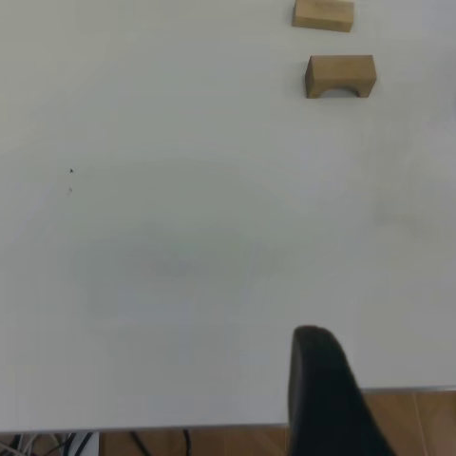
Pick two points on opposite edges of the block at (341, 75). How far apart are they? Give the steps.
True size ~ 6.4 cm
Edges: (305, 77), (375, 75)
Size in the image = sqrt((375 - 305)**2 + (77 - 75)**2) = 70 px
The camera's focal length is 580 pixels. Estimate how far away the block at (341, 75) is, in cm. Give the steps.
Depth = focal length * true size / size in the image = 580 * 6.4 / 70 = 53.0 cm
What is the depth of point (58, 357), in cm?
46.6
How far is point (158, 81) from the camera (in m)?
0.583
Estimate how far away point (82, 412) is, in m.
0.449
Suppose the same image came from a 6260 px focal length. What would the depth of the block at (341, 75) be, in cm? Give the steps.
Depth = focal length * true size / size in the image = 6260 * 6.4 / 70 = 572.3 cm
